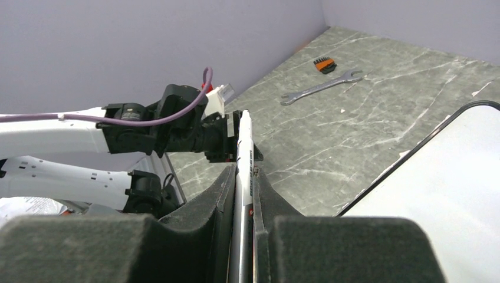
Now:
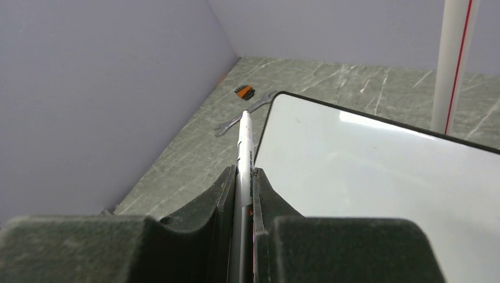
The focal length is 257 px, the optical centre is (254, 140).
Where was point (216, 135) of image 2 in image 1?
[282, 103]
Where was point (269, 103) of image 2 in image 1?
[349, 83]
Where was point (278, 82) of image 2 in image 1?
[366, 61]
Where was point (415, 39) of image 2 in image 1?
out of view
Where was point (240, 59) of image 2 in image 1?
[328, 28]
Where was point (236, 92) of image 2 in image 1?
[314, 63]
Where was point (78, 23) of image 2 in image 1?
out of view
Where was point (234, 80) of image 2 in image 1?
[316, 50]
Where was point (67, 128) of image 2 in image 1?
[144, 60]
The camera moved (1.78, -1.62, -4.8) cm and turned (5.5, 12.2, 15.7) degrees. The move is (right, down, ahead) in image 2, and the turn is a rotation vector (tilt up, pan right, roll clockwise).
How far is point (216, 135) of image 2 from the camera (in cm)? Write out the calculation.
Same point in image 1: (282, 103)
Lens distortion: small
Without the rotation = (282, 103) rotated by (-5.5, -12.2, -15.7) degrees = (220, 129)
Parallax in y = 129 - 135 = -6 px, too small to triangulate
Estimated depth: about 77.7 cm
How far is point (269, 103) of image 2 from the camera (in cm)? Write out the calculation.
Same point in image 1: (349, 83)
Lens distortion: small
Without the rotation = (349, 83) rotated by (-5.5, -12.2, -15.7) degrees = (276, 96)
Parallax in x = 276 - 269 = 7 px, too small to triangulate
Estimated depth: about 75.5 cm
